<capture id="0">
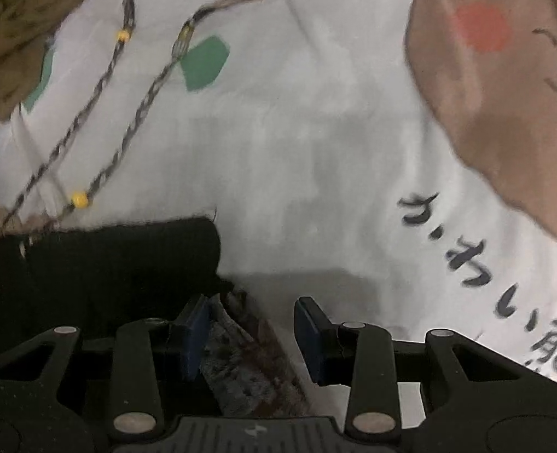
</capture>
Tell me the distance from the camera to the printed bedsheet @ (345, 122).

207 mm.

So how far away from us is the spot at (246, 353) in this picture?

175 mm.

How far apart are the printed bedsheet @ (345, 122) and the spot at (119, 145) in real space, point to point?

158 mm.

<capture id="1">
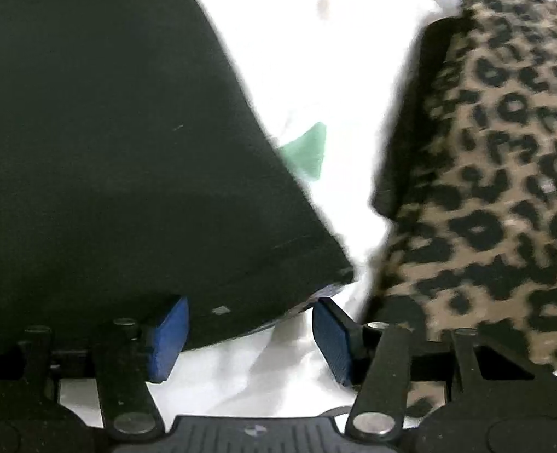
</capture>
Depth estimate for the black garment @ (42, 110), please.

215 mm.

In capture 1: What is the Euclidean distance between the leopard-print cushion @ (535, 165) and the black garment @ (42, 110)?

291 mm.

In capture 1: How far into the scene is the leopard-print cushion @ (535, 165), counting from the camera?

195 mm.

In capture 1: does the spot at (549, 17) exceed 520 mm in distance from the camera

Nope.

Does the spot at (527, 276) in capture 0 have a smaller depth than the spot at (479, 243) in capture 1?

Yep.

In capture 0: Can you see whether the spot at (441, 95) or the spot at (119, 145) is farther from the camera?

The spot at (119, 145).

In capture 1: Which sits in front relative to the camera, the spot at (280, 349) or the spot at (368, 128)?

The spot at (280, 349).

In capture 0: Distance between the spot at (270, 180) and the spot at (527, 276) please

134 mm.

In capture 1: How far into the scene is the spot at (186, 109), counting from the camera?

228 mm.

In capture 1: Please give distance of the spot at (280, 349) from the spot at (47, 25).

278 mm.

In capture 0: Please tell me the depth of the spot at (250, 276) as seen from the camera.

193 mm.

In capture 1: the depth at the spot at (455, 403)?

65 mm.

